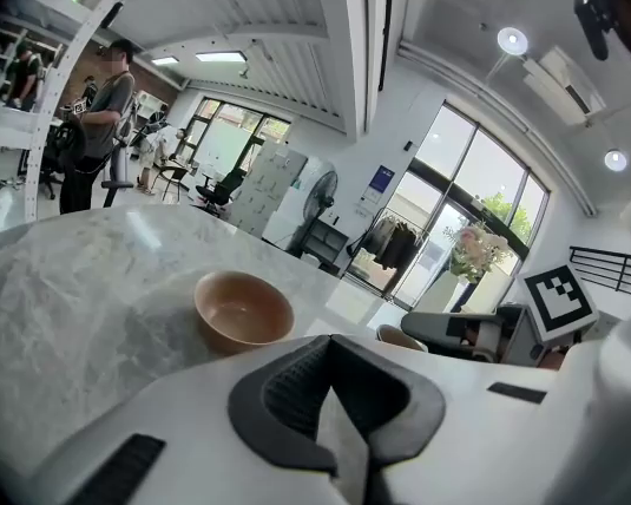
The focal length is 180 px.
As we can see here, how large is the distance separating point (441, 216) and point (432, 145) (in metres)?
1.46

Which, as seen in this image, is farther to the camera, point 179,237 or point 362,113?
point 362,113

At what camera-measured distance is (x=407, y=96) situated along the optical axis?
101.79 inches

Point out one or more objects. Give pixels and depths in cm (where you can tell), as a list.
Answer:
- lighter bowl [243, 309]: 24.3 cm
- darker bowl [401, 336]

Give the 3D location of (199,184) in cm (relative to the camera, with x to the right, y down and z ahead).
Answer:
(-252.8, -145.8, 340.1)

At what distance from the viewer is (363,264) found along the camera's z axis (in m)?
3.47

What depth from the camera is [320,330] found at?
294 millimetres

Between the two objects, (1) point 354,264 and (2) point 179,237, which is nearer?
(2) point 179,237

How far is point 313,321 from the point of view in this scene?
0.31 m

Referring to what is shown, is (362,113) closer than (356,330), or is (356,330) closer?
(356,330)

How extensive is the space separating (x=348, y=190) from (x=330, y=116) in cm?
152.7

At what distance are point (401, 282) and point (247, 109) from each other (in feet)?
17.83

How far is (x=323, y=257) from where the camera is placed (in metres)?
3.13

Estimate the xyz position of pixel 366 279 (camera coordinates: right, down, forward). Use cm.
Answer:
(102.9, 54.6, 351.6)

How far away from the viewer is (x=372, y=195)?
2997mm

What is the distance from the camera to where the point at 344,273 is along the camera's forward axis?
131.83 inches

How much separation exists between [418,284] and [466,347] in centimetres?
378.6

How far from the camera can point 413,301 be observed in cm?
335.6
